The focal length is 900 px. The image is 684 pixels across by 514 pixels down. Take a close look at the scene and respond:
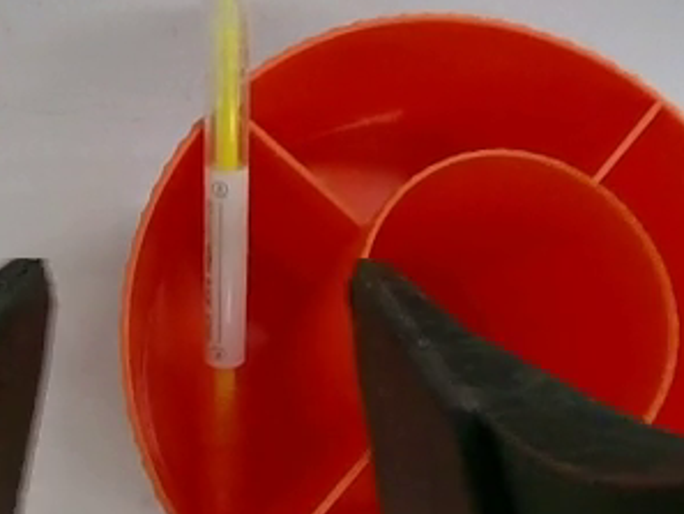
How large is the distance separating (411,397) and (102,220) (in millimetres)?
196

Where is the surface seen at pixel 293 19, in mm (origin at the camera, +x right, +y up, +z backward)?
(-17, 83, -310)

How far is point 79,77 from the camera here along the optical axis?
0.949 feet

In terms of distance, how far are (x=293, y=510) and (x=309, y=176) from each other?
0.068 m

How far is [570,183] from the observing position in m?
0.181

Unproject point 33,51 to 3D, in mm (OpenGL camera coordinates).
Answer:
(-103, 68, -288)

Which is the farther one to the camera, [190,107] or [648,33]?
[648,33]

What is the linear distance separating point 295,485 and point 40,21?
0.185m

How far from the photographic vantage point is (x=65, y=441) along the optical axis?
10.35 inches

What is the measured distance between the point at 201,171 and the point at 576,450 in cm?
14.3

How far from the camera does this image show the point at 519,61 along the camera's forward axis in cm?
21.8

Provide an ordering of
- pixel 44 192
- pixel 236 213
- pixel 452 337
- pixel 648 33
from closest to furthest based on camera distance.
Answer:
1. pixel 452 337
2. pixel 236 213
3. pixel 44 192
4. pixel 648 33

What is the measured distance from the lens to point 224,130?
190 millimetres

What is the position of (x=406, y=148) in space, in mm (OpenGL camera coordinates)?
(16, 28, -236)

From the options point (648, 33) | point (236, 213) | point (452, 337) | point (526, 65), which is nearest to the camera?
point (452, 337)

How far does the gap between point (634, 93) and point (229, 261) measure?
0.336 ft

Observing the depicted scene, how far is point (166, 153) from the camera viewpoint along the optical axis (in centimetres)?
29.0

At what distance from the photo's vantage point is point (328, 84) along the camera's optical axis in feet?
0.708

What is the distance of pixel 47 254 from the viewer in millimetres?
274

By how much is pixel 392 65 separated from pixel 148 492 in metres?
0.142

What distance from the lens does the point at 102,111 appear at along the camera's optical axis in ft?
0.945

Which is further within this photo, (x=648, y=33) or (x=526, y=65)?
(x=648, y=33)

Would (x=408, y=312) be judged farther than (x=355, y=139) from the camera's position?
No
